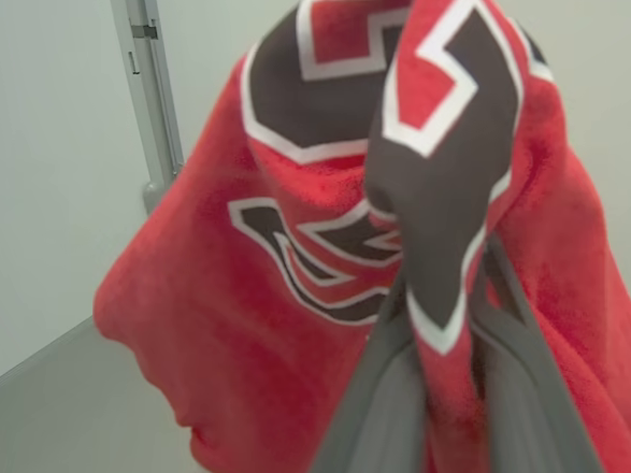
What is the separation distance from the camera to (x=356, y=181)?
10.4 cm

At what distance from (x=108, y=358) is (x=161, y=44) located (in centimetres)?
54.5

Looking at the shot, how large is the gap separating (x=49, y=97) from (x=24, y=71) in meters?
0.046

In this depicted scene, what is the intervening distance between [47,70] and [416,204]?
0.832 m

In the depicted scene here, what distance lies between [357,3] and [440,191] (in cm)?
4.5

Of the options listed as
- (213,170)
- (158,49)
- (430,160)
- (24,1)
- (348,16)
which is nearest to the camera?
(430,160)

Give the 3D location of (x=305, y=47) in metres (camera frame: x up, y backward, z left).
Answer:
(0.037, -0.103, 0.002)

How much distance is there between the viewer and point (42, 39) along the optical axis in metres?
0.766

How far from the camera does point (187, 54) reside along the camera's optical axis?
0.968 metres

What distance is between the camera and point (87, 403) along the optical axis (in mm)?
893

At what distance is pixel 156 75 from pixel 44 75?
0.234 metres

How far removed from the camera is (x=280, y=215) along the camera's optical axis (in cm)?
12.5

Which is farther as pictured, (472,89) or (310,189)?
(310,189)

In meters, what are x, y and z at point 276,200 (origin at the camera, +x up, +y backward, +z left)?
(0.008, -0.123, 0.008)

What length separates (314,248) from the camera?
0.111 metres

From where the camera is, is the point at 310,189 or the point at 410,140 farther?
the point at 310,189

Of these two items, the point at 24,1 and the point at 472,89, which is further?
the point at 24,1

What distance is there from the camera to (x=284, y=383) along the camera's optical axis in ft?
0.521

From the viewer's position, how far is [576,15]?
630mm

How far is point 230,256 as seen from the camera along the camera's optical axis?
0.142m

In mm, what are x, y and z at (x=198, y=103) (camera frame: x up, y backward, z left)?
(241, -1001, 207)

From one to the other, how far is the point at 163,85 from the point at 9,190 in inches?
12.97

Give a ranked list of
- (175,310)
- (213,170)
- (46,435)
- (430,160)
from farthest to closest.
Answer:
(46,435)
(175,310)
(213,170)
(430,160)
